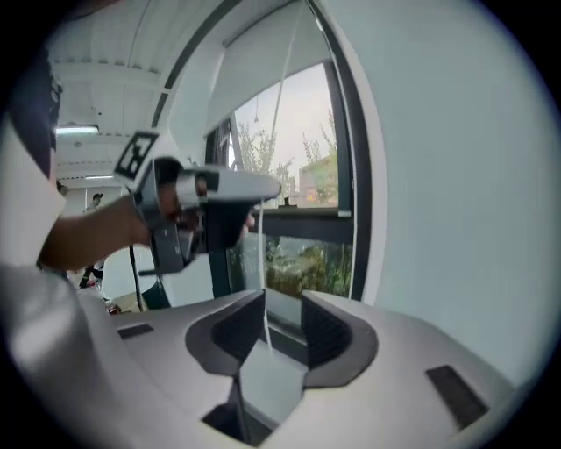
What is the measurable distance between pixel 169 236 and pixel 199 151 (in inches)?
30.33

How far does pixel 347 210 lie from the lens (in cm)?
31.2

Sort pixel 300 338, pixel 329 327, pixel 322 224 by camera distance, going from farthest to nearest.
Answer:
pixel 300 338 → pixel 322 224 → pixel 329 327

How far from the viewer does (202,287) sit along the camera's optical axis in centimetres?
69.9

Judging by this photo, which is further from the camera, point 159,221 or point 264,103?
point 264,103

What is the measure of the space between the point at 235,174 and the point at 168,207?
7.6 centimetres

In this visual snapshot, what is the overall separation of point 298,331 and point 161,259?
75.6 cm

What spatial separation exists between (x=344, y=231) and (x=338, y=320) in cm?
31.0

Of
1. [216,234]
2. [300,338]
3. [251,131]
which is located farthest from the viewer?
[251,131]

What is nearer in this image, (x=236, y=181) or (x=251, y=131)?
(x=236, y=181)

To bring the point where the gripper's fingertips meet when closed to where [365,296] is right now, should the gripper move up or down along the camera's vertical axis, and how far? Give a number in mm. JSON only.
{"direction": "down", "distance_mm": 117}

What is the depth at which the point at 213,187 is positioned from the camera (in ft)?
0.352

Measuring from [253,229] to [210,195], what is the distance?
424mm

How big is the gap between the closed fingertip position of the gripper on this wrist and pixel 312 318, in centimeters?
4.0

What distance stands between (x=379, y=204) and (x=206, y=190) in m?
0.299

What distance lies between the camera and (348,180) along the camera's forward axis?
0.303m

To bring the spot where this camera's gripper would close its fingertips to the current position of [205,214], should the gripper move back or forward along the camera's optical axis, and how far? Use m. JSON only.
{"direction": "forward", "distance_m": 0.048}

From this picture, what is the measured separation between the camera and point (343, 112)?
28.0 cm

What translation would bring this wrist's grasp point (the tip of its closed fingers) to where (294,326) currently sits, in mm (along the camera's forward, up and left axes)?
(528, -515, -77)

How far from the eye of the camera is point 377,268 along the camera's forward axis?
0.246 m

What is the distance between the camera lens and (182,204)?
10.8 cm

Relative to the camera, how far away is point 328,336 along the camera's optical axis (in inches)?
2.67

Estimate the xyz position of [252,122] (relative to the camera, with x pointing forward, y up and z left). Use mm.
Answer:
(670, 623, 184)

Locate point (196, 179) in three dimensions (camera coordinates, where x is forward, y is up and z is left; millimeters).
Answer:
(107, 43, 80)

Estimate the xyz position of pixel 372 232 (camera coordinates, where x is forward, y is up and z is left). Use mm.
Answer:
(251, -16, -191)

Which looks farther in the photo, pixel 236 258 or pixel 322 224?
pixel 236 258

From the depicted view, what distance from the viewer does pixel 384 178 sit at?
224 mm
